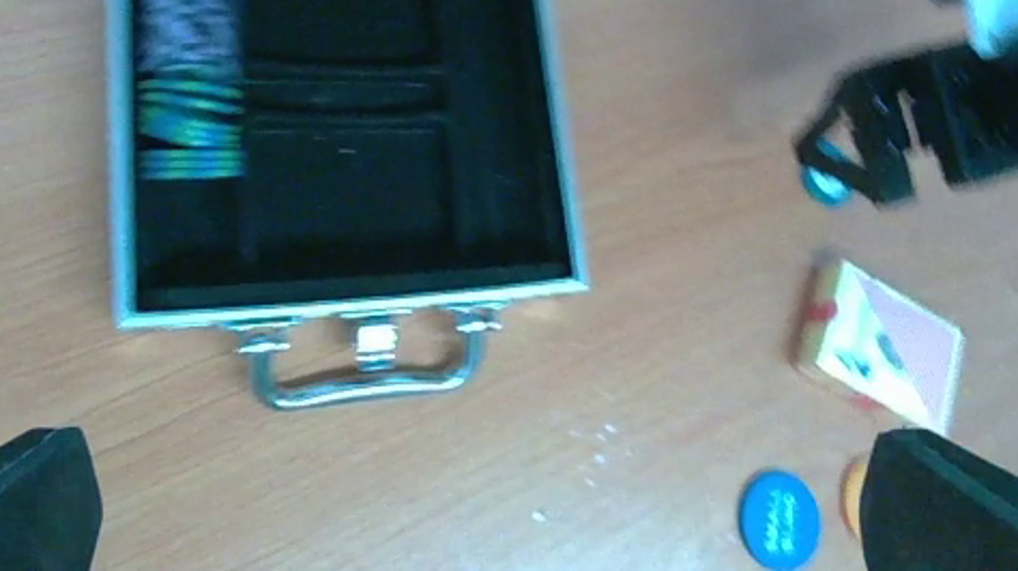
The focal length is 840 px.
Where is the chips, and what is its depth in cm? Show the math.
Location: (192, 44)
Edges: (136, 47), (241, 47)
Apparent size = 241 − 136 = 105 px
True size ≈ 4.3 cm
Distance from the camera = focal length × true size / apparent size = 840 × 4.3 / 105 = 34.4 cm
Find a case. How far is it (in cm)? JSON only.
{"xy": [342, 280], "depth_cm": 36.0}
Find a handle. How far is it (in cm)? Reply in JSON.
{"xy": [364, 368], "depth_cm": 37.0}
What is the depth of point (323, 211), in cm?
38.4
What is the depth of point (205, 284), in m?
0.352
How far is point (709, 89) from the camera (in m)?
0.497
